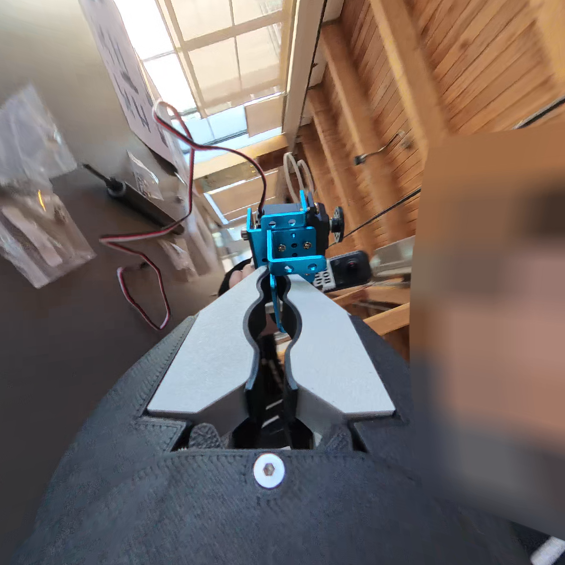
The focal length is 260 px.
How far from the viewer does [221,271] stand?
0.643 meters

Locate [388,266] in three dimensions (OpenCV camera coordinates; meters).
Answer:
(1.433, -0.191, 3.508)

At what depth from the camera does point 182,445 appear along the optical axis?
58mm

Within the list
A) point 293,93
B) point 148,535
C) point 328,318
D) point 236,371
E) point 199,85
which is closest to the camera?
point 148,535

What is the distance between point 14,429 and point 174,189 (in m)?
0.457

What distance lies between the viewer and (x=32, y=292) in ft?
0.372

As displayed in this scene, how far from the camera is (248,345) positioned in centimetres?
8.2

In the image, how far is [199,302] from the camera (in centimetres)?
36.2

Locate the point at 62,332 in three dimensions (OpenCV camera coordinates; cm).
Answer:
(-10.5, 2.5, 12.1)

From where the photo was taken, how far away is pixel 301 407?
70 mm

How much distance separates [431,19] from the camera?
2.522 m

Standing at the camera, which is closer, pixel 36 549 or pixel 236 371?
pixel 36 549

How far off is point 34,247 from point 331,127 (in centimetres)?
575.0

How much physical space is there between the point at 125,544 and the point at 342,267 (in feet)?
1.054

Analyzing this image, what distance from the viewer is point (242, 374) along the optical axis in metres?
0.073

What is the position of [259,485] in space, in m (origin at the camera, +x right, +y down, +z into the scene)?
(-0.004, 0.039, 0.048)

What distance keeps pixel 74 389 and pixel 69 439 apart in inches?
0.81

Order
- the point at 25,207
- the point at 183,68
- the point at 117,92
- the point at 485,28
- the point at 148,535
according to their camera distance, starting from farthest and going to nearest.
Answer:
1. the point at 183,68
2. the point at 485,28
3. the point at 117,92
4. the point at 25,207
5. the point at 148,535

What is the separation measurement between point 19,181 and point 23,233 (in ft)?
0.095

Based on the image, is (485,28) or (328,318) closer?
(328,318)

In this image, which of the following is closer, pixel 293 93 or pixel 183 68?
pixel 183 68

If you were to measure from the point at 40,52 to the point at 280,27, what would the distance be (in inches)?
204.13

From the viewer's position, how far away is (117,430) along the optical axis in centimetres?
5.9
